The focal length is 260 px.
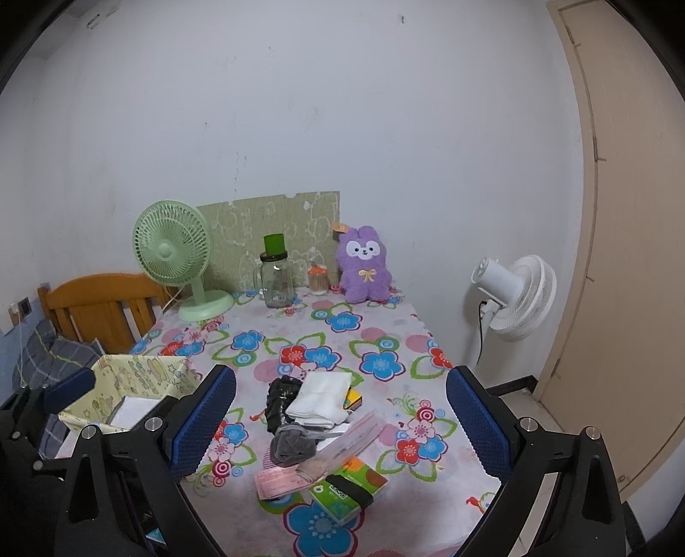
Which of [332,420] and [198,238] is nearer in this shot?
[332,420]

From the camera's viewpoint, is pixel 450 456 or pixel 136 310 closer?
pixel 450 456

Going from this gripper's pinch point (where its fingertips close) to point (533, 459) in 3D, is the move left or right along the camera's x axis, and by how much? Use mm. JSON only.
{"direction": "right", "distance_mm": 53}

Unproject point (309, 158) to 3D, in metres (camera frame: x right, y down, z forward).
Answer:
(-0.087, -0.379, 0.668)

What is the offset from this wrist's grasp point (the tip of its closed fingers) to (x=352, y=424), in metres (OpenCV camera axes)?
(0.016, 0.135, 0.186)

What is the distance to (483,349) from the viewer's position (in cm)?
101.3

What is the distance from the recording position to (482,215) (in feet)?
2.521

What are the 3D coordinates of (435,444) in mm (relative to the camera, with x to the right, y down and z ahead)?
(124, 197, 289)

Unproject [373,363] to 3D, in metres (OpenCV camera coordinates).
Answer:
(0.061, 0.125, 0.461)

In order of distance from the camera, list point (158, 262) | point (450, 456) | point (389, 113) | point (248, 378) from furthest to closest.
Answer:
point (389, 113)
point (158, 262)
point (248, 378)
point (450, 456)

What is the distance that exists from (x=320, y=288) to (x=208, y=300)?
332mm

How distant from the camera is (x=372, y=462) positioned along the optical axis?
276mm

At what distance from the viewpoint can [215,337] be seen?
0.557m

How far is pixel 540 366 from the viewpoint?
3.540ft

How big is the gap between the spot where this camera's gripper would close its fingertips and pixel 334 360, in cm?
35.6

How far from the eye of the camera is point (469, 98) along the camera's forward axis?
0.599 m

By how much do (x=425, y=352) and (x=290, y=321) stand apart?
31.3 cm

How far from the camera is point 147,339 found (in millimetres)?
540

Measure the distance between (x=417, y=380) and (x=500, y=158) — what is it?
2.561ft

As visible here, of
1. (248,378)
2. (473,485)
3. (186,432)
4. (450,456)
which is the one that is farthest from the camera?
(248,378)

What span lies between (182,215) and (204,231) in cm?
6.5

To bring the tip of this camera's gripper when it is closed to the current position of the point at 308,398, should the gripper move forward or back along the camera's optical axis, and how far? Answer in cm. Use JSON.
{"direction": "forward", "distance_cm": 19.6}

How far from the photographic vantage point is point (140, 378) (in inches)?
12.80

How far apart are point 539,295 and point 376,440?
0.598 m

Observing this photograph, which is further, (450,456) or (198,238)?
(198,238)

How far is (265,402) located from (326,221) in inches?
21.13

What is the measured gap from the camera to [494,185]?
2.382ft
